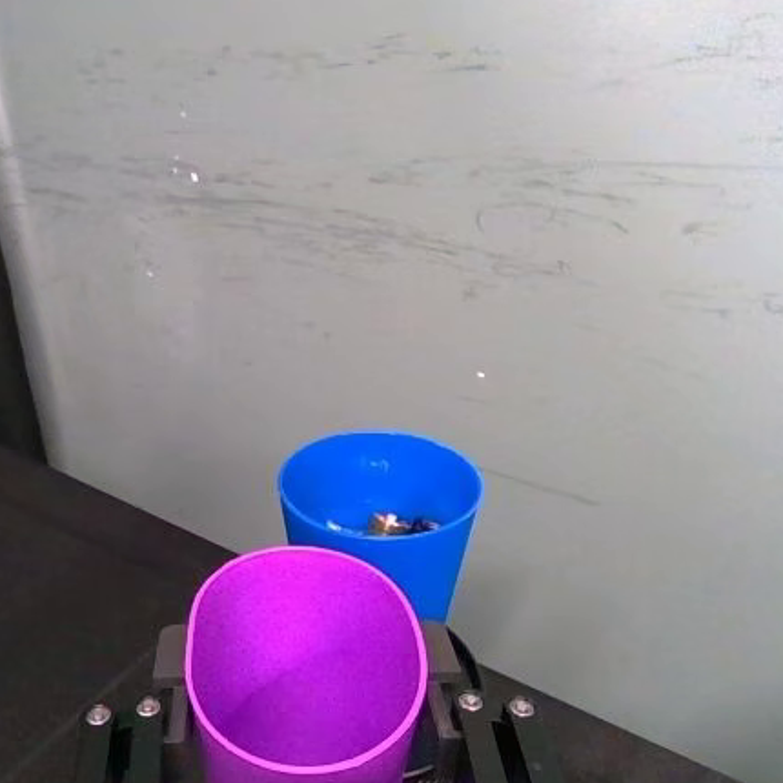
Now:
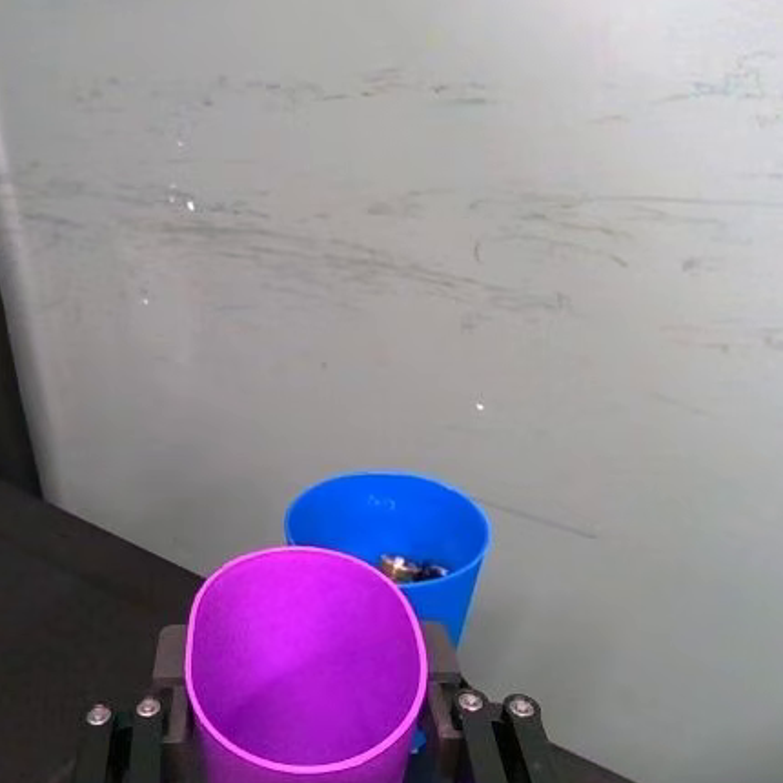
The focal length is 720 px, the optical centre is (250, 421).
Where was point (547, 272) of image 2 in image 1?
[548, 239]
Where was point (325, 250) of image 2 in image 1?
[328, 220]
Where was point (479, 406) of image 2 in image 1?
[480, 374]
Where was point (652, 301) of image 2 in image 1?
[653, 267]
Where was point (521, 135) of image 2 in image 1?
[523, 101]
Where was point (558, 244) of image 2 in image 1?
[559, 211]
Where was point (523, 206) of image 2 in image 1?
[525, 173]
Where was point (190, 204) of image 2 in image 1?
[193, 176]
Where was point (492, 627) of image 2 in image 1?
[492, 594]
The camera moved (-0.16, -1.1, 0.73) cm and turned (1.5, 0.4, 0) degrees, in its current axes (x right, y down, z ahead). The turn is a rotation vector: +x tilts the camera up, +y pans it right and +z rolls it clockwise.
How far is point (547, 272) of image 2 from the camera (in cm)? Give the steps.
Match in image 1: (548, 239)
Lens distortion: small
Corrected for the turn = (548, 239) rotated by (-1.5, -0.4, 0) degrees = (540, 259)
Parallax in y = 259 - 272 = -13 px
Pixels from centre = 259 - 421 = -162 px
Depth = (focal length * move down - pixels from centre * move ahead) / parallax = (720 * (-1.1) - (-162) * 0.73) / (-13) = (-792 - (-118.26)) / (-13) = -673.74 / (-13) = 51.8 cm
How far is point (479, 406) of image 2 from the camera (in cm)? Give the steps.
Match in image 1: (480, 374)
Lens distortion: small
Corrected for the turn = (480, 374) rotated by (-1.5, -0.4, 0) degrees = (474, 393)
Parallax in y = 393 - 406 = -13 px
Pixels from centre = 393 - 421 = -28 px
Depth = (focal length * move down - pixels from centre * move ahead) / parallax = (720 * (-1.1) - (-28) * 0.73) / (-13) = (-792 - (-20.44)) / (-13) = -771.56 / (-13) = 59.4 cm
